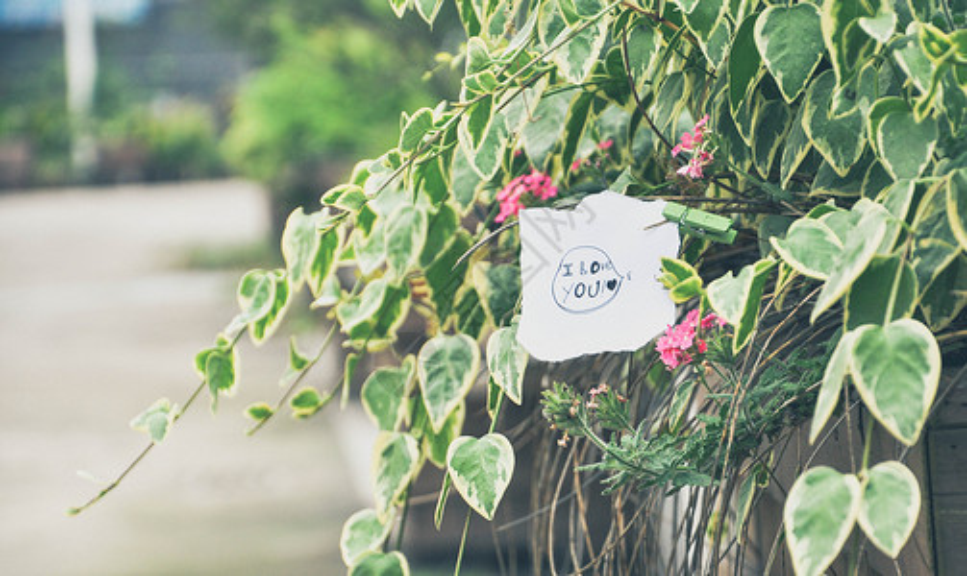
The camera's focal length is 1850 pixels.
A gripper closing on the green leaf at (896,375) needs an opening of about 2.9 cm.
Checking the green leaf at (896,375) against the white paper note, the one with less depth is the green leaf.
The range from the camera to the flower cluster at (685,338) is 76.7 cm.
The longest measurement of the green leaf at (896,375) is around 4.2 cm.
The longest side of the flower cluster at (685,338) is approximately 2.9 cm.
